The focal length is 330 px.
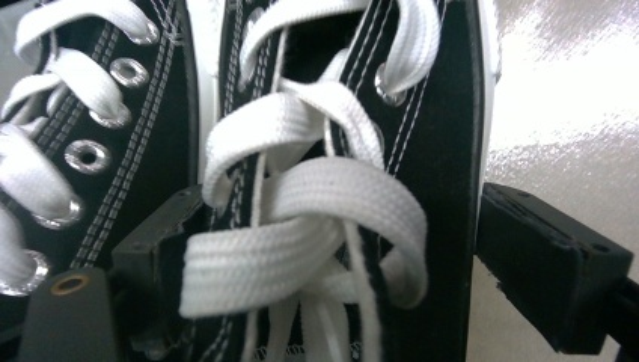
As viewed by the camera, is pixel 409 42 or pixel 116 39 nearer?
pixel 409 42

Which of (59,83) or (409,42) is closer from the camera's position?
(409,42)

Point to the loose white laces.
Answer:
(302, 227)

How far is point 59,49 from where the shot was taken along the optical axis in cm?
11.1

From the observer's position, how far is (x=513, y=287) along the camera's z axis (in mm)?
78

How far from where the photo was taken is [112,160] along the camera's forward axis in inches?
3.92

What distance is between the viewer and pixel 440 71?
7.2 cm

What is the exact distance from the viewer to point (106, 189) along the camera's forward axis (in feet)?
0.319

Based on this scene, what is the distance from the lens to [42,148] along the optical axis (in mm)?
90

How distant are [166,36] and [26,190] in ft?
0.207

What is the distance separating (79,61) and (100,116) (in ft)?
0.066

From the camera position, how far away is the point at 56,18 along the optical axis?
0.109 meters

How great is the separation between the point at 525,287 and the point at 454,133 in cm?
3.9

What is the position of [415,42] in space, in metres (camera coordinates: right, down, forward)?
(0.020, -0.028, 0.067)

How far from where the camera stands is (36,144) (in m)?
0.089

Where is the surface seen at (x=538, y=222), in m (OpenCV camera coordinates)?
(0.050, 0.009, 0.074)

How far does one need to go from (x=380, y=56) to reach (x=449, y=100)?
0.75 inches

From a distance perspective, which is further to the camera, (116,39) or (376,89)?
(116,39)
